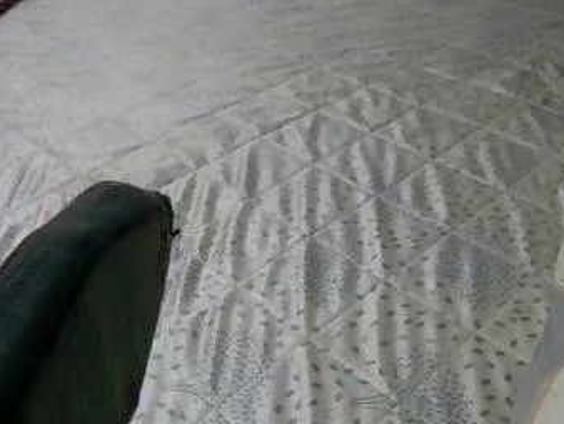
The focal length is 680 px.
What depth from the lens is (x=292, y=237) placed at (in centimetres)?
67.7

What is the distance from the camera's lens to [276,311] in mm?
603

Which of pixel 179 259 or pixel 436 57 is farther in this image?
pixel 436 57

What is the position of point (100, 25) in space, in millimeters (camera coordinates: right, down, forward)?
(-300, -310, 1146)

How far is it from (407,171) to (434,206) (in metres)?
0.067

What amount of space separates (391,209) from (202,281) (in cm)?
20.3

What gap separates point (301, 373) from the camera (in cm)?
54.9

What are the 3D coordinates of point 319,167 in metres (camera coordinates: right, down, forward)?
(0.043, -0.050, 0.768)

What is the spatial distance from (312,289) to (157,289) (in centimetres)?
52.4

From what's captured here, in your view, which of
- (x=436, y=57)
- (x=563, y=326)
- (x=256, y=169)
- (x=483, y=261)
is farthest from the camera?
(x=436, y=57)

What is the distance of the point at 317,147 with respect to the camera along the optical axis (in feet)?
2.622

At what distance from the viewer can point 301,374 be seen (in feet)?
1.795

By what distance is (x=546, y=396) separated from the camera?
15.30 inches

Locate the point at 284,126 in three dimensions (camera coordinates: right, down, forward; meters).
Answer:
(0.004, -0.106, 0.843)

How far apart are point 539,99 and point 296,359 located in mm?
494

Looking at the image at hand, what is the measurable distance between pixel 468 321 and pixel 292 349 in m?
0.149

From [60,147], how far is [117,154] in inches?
3.07

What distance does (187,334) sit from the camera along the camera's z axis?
0.595m

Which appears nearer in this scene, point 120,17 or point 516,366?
point 516,366

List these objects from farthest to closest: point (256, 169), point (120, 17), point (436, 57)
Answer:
point (120, 17) > point (436, 57) > point (256, 169)

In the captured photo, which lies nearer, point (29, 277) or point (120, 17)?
point (29, 277)

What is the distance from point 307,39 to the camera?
103.4 centimetres

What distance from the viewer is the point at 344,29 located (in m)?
1.050
